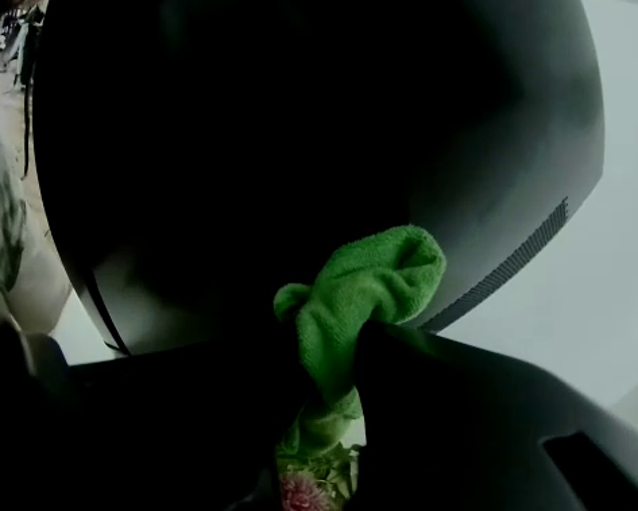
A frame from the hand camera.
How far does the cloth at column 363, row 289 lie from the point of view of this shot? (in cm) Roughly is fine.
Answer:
9cm.
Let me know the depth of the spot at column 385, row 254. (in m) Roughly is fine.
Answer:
0.10m.
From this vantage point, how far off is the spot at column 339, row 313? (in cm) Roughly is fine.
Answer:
9cm.
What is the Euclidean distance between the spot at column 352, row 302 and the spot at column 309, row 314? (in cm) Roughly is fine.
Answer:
2cm.
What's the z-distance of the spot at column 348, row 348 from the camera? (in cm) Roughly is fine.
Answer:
9cm.
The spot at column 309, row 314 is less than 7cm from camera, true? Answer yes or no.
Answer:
No.
